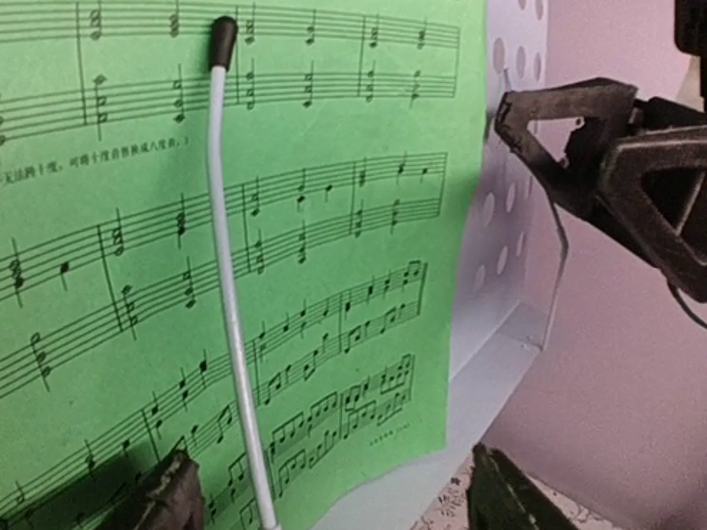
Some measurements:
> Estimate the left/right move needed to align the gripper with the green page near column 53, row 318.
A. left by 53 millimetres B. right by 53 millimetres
A
